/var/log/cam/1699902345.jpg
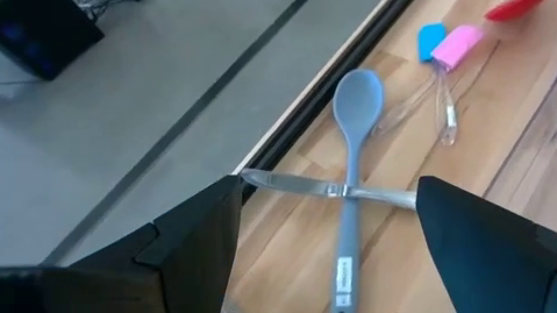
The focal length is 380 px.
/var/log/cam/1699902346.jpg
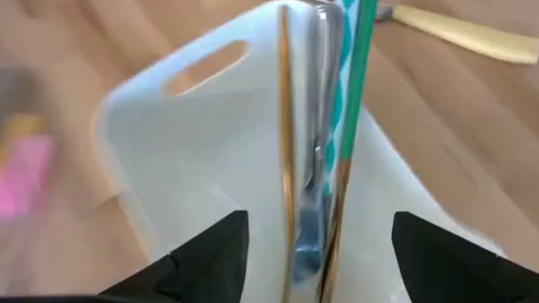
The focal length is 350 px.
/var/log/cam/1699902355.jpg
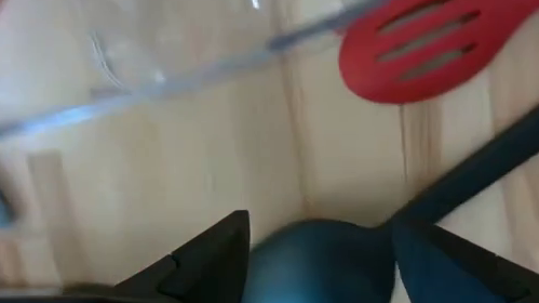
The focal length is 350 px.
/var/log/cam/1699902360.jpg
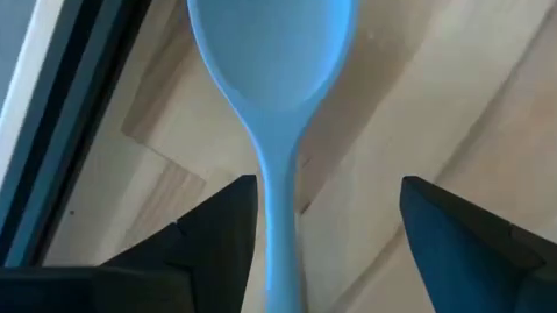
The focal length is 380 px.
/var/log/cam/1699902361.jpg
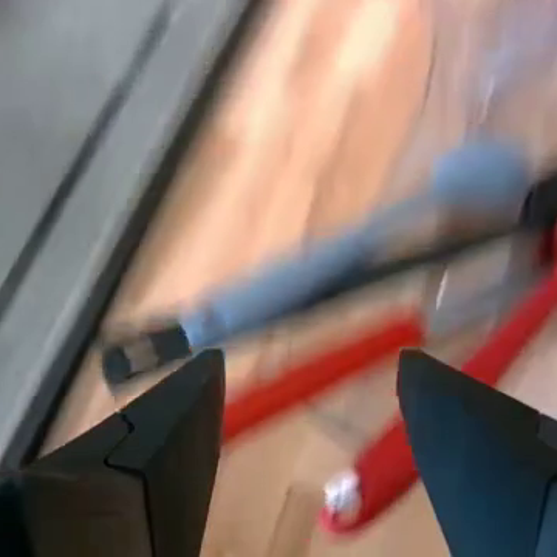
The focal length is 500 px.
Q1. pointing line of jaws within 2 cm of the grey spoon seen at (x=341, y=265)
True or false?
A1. False

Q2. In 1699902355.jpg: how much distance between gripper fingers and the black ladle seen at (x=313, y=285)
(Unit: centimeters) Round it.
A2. 8 cm

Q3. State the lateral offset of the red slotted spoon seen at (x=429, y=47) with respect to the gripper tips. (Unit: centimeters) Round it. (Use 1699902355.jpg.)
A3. Right by 5 cm

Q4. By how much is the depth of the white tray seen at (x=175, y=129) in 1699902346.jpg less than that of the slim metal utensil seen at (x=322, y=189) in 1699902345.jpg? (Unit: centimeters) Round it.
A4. 13 cm

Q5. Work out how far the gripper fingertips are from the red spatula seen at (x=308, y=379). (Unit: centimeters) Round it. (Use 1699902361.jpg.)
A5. 10 cm

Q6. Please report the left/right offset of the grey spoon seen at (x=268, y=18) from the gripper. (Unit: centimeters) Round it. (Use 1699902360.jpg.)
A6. Left by 2 cm

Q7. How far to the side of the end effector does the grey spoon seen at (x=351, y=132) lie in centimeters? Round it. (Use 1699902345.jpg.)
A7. Right by 5 cm

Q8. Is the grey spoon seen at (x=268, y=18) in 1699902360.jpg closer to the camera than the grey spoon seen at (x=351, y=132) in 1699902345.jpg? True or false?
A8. True

